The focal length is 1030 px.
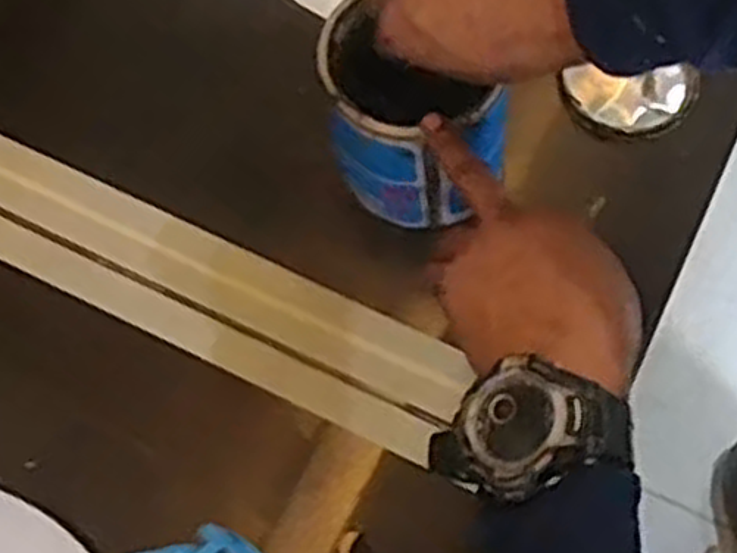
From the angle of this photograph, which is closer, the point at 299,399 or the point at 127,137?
the point at 299,399

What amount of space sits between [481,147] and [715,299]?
1046 millimetres

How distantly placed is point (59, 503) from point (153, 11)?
1.105ft

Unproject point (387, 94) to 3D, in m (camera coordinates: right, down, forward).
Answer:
(0.013, -0.120, 0.678)

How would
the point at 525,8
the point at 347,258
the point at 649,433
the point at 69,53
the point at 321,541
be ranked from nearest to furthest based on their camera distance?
the point at 525,8
the point at 321,541
the point at 347,258
the point at 69,53
the point at 649,433

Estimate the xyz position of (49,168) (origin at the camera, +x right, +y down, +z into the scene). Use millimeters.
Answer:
(-210, -73, 709)

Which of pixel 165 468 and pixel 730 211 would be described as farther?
pixel 730 211

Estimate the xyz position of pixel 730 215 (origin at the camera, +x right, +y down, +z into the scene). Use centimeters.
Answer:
(56.4, -9.4, 154.8)

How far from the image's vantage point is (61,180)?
2.315 ft

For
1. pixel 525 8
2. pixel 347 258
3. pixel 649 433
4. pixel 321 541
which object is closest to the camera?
pixel 525 8

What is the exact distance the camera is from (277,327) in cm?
65.6

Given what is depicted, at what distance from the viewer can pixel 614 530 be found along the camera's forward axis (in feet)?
1.246

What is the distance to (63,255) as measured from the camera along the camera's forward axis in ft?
2.253

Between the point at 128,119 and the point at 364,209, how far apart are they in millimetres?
177

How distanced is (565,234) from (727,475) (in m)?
1.004

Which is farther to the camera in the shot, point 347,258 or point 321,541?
point 347,258

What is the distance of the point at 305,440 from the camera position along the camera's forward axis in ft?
2.071

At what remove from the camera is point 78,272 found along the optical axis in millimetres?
681

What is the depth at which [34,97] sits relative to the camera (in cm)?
72.8

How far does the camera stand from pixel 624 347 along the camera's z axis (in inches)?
16.22

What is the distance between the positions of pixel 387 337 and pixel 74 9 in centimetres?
32.9

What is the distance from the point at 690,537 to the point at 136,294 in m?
0.974

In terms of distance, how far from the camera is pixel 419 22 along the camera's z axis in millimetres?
503
